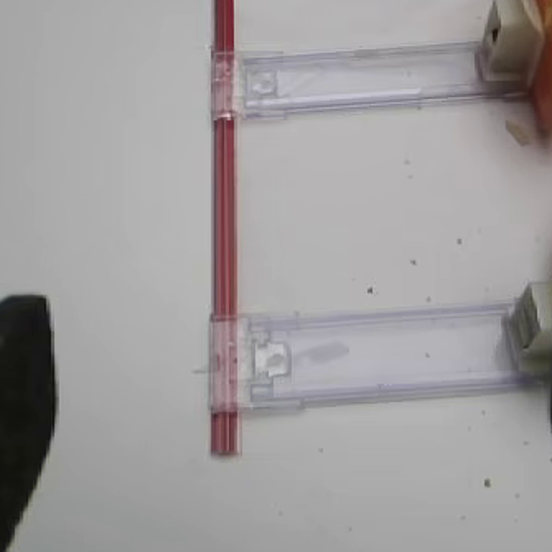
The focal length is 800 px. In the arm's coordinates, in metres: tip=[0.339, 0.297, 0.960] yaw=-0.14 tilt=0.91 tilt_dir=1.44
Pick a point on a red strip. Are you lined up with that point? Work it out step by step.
Red strip: at (224, 223)
Where the gripper would land if it went straight down: (306, 523)
Error right in the image ≈ -0.036 m
Error up in the image ≈ 0.123 m
Image right, in the arm's axes = (cos(yaw), sin(yaw)) = (cos(-0.14), sin(-0.14)) = (0.990, -0.140)
Image up, in the arm's axes = (-sin(yaw), cos(yaw)) = (0.140, 0.990)
Move = error right × image right + error up × image up = -0.036 × (0.990, -0.140) + 0.123 × (0.140, 0.990) = (-0.018, 0.127) m
Goal = tip + move = (0.339, 0.297) + (-0.018, 0.127) = (0.321, 0.424) m
Distance to move = √((-0.018)² + 0.127²) = 0.128 m
Lined up (within 0.02 m)? 0.128 ≥ 0.02, so no
